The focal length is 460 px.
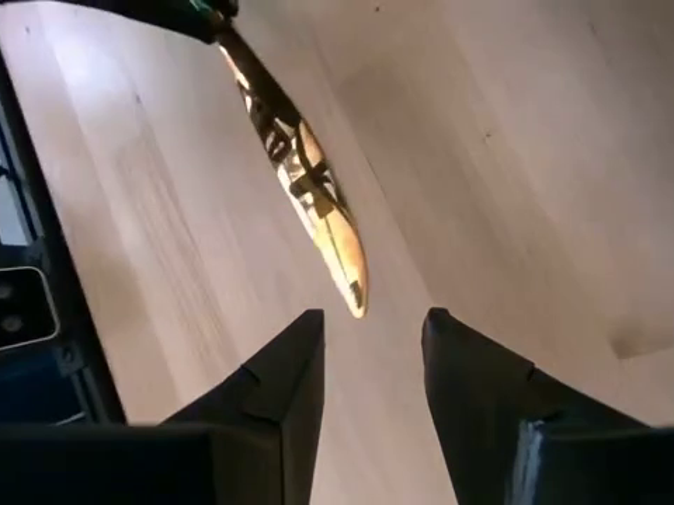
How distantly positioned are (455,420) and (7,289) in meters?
0.244

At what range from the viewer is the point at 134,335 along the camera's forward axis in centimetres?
24.3

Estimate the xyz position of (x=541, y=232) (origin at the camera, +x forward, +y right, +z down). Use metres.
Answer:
(0.151, 0.067, -0.007)

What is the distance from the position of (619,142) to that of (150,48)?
0.207 metres

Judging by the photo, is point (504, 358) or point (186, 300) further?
point (186, 300)

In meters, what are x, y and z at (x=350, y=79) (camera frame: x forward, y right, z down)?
(0.177, 0.005, -0.067)

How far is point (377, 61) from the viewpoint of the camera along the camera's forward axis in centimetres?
17.2

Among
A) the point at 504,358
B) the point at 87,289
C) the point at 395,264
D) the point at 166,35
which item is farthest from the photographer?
the point at 87,289

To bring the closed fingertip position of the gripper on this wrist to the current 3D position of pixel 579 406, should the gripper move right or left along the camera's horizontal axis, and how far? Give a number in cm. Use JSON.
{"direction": "right", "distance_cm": 2.3}

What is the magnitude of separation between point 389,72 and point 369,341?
0.337ft

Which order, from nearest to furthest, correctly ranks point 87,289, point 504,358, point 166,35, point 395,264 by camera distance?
point 504,358, point 395,264, point 166,35, point 87,289

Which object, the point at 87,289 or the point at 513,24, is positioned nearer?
the point at 513,24

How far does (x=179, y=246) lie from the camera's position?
223 millimetres

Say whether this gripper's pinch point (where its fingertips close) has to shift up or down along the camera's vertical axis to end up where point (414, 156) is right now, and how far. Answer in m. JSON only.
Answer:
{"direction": "up", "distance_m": 0.053}

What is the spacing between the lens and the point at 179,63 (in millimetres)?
215

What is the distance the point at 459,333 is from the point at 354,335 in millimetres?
100

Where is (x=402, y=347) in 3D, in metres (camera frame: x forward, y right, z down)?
(0.175, 0.025, 0.036)

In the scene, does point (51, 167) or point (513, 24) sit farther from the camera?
point (51, 167)

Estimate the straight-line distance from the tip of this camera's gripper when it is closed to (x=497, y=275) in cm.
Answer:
6.8

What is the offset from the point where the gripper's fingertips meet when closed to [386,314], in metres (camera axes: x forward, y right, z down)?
(0.068, 0.010, 0.006)

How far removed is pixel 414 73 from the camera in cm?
16.6

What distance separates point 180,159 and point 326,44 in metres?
0.089

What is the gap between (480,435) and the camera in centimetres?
7.6

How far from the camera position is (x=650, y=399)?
14.1 cm

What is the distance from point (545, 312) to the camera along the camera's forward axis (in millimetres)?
152

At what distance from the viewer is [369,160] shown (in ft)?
0.577

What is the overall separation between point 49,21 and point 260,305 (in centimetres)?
20.9
